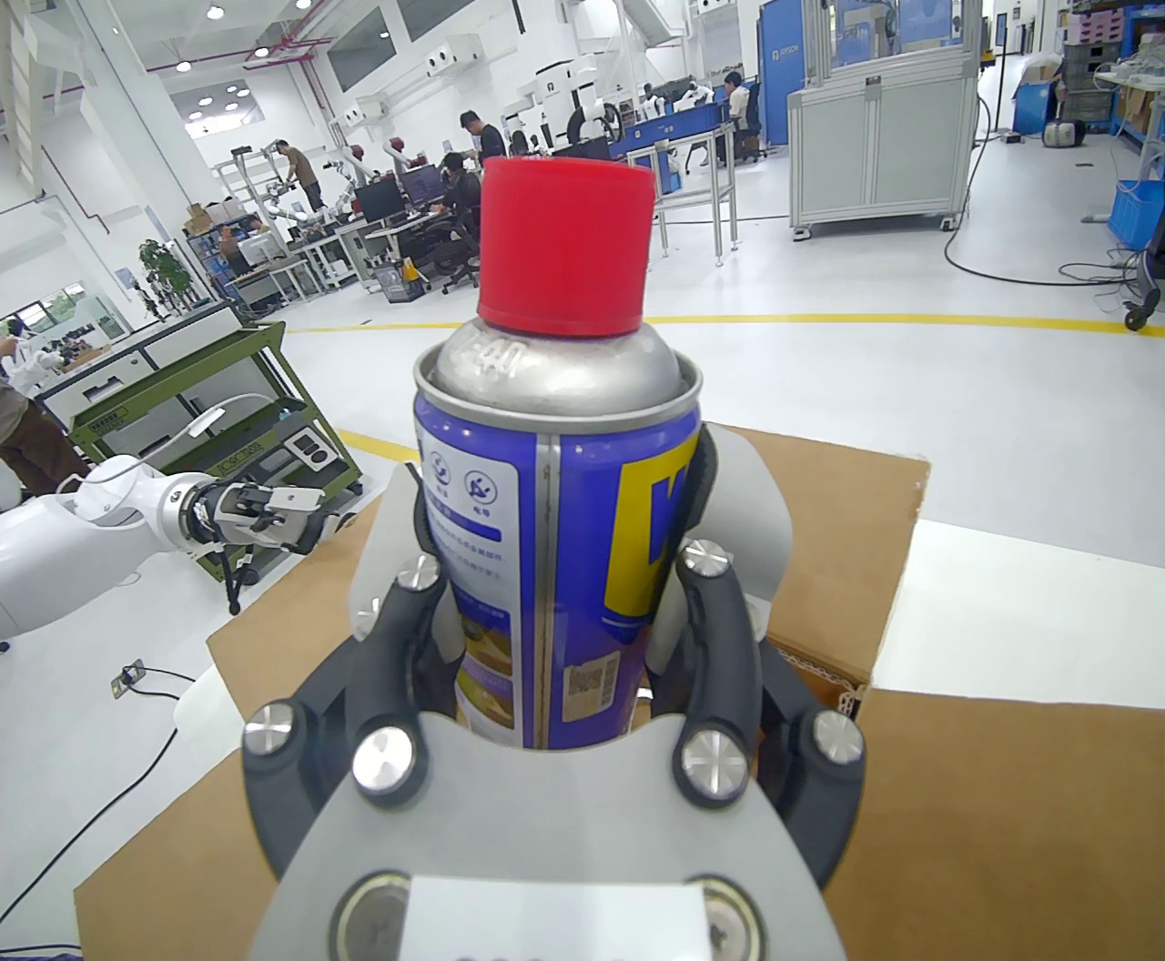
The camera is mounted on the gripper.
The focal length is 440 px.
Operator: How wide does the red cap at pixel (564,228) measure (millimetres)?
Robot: 31mm
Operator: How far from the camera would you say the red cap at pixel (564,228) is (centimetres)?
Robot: 7.3cm
